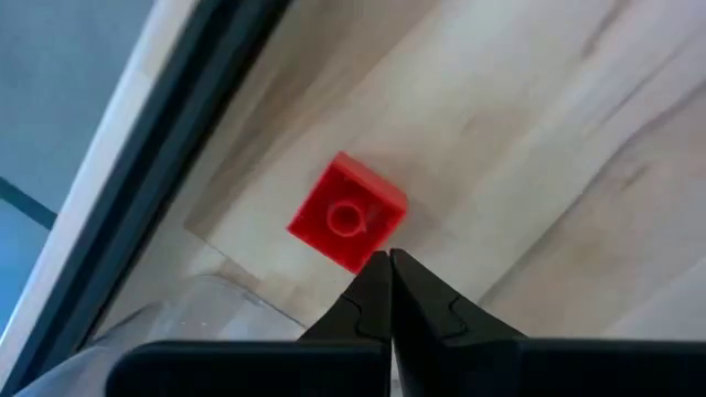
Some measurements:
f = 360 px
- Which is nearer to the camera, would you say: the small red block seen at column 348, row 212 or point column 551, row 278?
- the small red block seen at column 348, row 212
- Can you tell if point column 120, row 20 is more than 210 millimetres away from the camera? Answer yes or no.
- no
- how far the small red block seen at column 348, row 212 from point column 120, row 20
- roughly 115 millimetres
